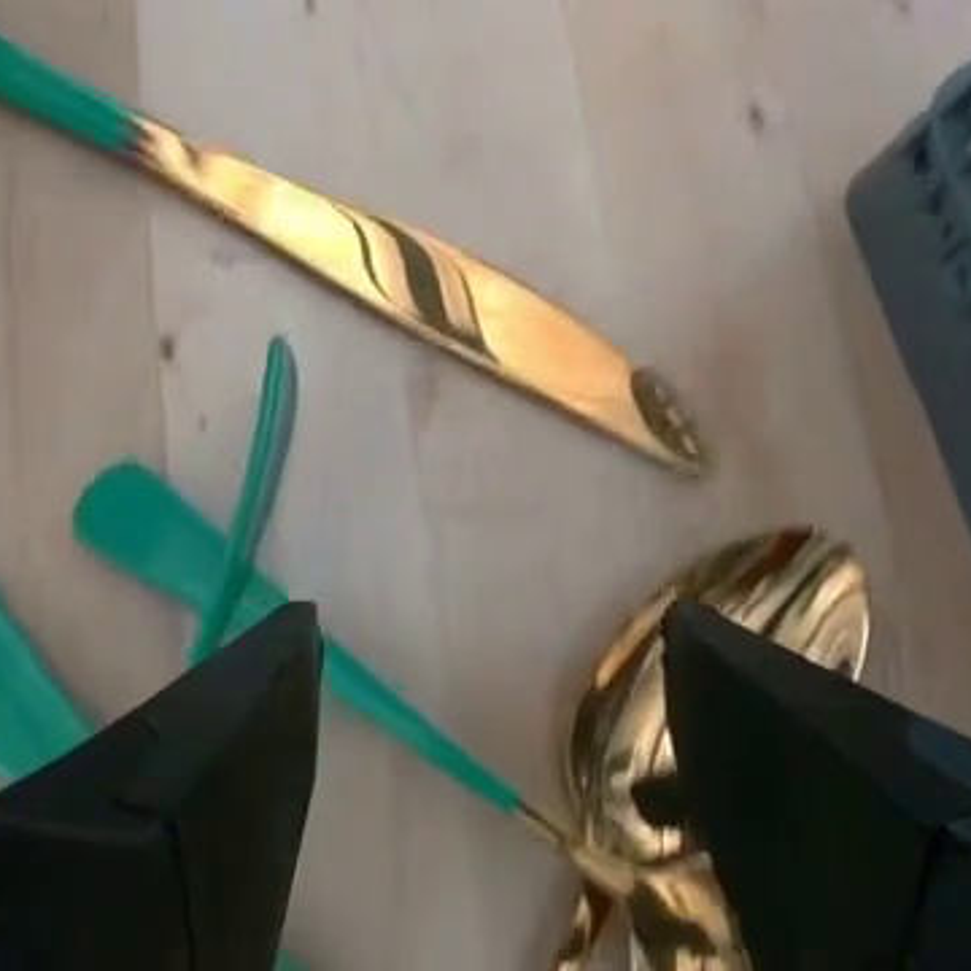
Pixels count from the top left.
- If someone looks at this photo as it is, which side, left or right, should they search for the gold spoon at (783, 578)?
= right
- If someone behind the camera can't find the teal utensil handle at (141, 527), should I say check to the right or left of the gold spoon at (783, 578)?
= left
